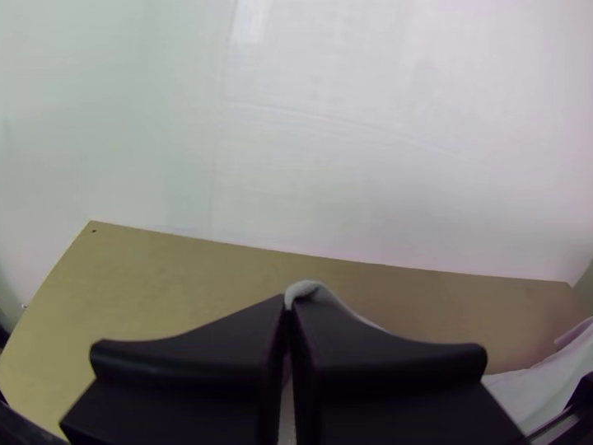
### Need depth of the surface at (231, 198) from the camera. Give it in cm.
Approximately 39.5 centimetres.

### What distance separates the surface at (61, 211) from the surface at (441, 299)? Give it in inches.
~26.6 inches

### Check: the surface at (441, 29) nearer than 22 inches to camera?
Yep

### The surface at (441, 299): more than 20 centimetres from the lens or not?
Yep

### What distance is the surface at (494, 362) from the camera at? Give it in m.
I'd estimate 0.311 metres.

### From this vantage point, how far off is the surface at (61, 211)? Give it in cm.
Looks like 38.1 centimetres.

